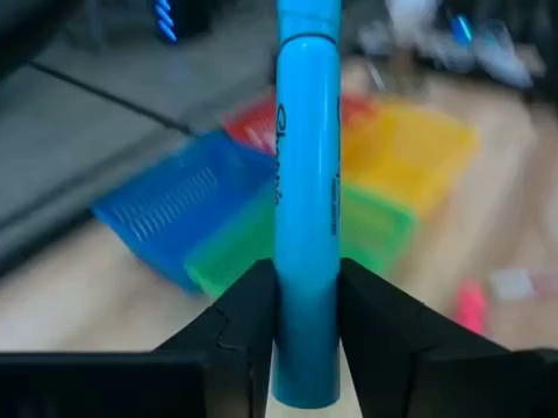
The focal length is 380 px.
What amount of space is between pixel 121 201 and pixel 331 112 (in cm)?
28.9

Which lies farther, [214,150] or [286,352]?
[214,150]

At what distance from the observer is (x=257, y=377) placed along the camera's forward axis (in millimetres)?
67

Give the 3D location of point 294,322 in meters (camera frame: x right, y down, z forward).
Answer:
(0.004, 0.028, 0.092)

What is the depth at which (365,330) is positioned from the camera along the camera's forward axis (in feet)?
0.26

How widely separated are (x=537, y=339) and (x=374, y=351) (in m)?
0.28

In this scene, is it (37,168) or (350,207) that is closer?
(350,207)

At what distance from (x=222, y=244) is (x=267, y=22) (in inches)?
156.17

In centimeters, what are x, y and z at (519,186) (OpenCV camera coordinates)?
(26.4, -2.5, 41.4)

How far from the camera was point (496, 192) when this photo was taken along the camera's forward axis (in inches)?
16.12

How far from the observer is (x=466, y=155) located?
366 mm

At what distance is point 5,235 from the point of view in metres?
1.62

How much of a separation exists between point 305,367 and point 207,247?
198 millimetres

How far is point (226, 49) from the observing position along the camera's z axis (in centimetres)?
324.9

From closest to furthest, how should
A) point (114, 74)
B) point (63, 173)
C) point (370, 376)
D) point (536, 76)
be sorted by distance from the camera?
point (370, 376), point (536, 76), point (63, 173), point (114, 74)

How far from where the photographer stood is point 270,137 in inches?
18.12

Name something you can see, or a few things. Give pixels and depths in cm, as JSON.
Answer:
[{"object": "barrel", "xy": [306, 307], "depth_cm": 9.1}, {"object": "light blue marker", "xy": [306, 174], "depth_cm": 9.2}]

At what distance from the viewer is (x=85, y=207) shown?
384 mm
